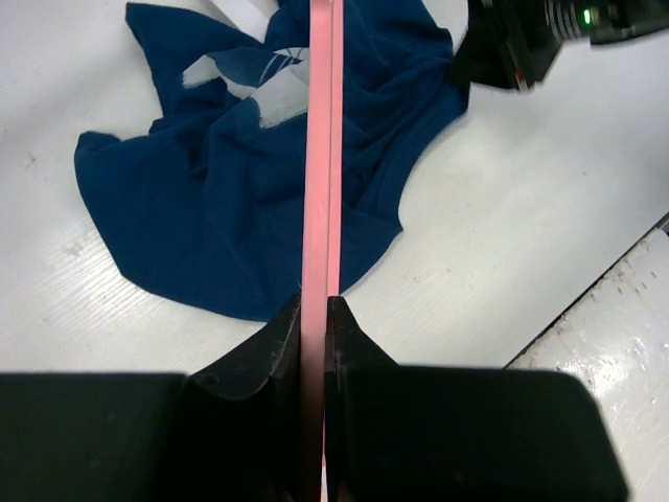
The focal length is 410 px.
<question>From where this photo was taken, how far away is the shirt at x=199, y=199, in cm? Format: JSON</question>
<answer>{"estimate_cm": 33.4}</answer>
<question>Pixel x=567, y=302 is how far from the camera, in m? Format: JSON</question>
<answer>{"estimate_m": 0.414}</answer>
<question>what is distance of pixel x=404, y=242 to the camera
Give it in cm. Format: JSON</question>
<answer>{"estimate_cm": 39.7}</answer>
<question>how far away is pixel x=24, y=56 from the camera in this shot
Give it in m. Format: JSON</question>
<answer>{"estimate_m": 0.367}</answer>
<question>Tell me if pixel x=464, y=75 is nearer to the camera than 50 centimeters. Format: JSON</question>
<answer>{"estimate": true}</answer>
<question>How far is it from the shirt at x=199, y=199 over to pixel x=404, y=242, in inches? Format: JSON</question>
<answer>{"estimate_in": 7.6}</answer>
